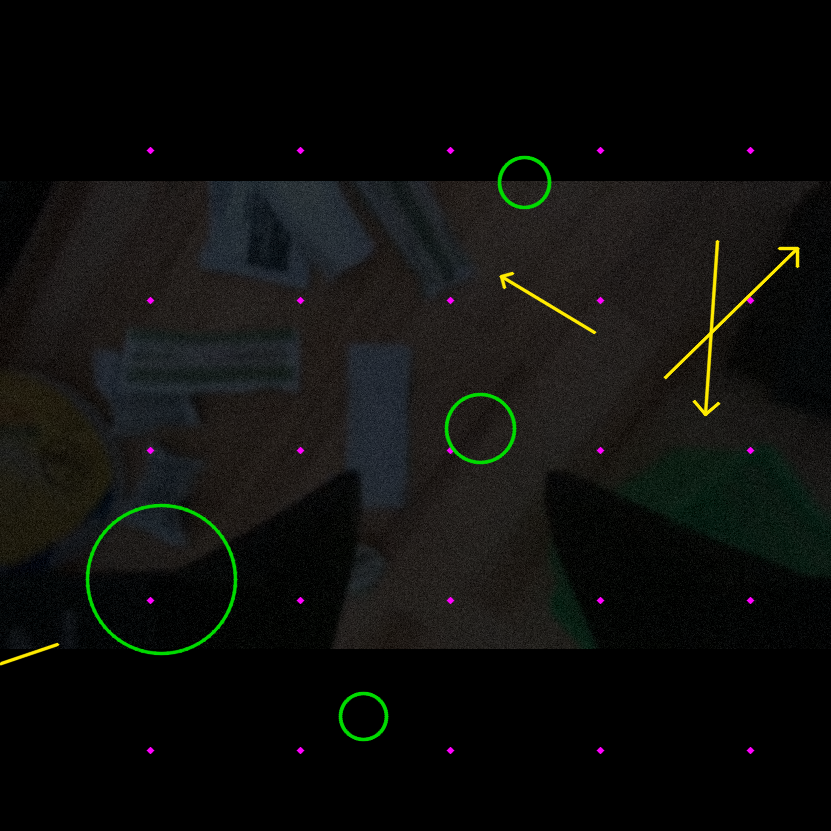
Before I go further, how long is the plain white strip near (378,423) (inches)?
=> 3.5 inches.
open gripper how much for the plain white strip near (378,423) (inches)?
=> 1.3 inches.
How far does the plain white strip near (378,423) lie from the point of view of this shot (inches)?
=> 8.8 inches.
